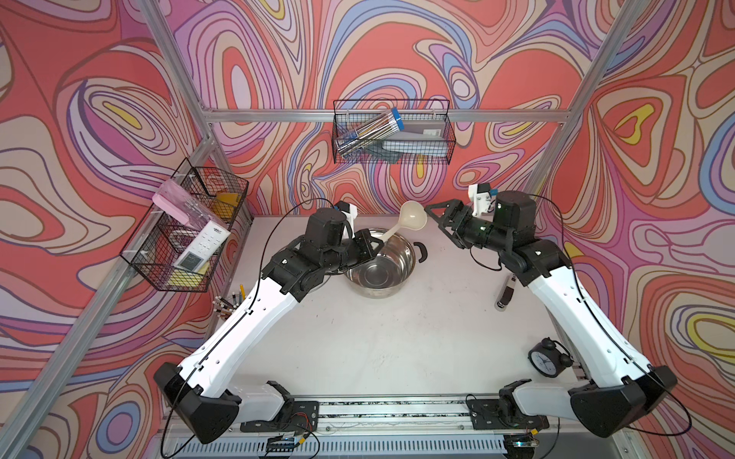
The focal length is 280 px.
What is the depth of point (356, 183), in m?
1.143
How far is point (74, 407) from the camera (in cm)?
52.6
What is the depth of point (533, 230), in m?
0.523
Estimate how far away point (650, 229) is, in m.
0.665
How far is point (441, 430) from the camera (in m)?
0.740
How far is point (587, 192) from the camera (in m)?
0.865
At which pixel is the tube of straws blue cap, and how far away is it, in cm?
(390, 123), 78.9 cm
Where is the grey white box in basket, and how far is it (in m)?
(426, 137), 0.900 m
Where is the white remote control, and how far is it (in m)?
(208, 240), 0.693 m
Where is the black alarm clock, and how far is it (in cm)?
(538, 355), 81.3 cm
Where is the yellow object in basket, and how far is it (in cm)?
(224, 203), 79.2 cm
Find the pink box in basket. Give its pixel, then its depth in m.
(170, 194), 0.752 m
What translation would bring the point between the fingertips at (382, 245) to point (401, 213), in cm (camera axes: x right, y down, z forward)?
6.1, -9.2, 14.2
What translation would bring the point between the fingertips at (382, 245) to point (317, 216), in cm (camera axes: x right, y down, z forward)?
-12.2, -5.4, -19.0
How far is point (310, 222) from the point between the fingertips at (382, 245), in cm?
23.9
